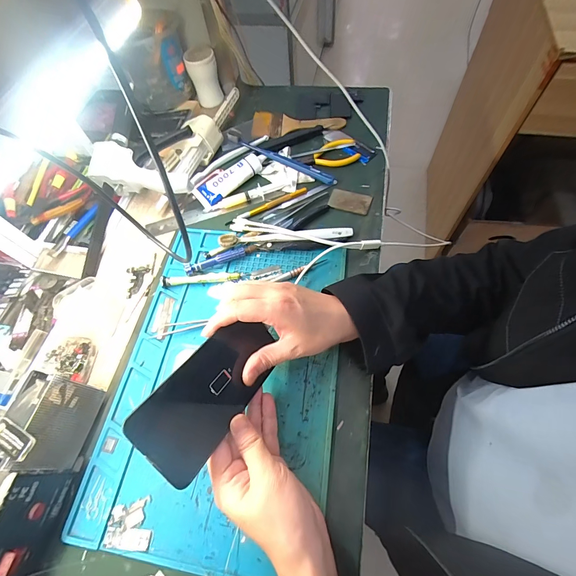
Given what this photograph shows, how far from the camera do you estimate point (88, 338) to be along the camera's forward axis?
40.1 cm

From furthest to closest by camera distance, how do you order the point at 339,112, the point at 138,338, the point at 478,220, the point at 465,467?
the point at 478,220 → the point at 339,112 → the point at 138,338 → the point at 465,467

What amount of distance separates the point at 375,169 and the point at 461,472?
1.377 feet

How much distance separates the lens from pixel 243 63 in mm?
562

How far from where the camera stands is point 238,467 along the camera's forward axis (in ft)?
0.88

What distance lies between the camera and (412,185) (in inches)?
65.00

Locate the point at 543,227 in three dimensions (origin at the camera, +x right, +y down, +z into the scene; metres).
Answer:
(0.836, -0.198, 1.013)

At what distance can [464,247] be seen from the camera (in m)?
1.10

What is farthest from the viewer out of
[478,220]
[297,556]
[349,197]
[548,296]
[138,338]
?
[478,220]

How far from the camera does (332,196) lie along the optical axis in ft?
1.52

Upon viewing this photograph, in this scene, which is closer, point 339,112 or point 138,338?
point 138,338

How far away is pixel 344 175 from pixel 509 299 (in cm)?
28.7

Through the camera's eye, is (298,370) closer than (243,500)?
No

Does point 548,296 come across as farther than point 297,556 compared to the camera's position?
Yes

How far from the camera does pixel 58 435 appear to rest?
295mm

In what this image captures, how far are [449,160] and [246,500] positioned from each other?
1.22 metres

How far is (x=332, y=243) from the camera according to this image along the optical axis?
41.3 centimetres

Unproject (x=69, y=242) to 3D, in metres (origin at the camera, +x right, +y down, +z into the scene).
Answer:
(-0.327, -0.068, 0.463)

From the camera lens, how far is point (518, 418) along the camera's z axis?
265mm

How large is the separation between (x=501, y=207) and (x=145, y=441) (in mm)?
1410

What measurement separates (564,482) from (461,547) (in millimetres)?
101

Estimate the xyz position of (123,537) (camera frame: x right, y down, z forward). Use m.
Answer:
(-0.157, 0.238, 0.296)

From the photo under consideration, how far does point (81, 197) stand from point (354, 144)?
44.8cm
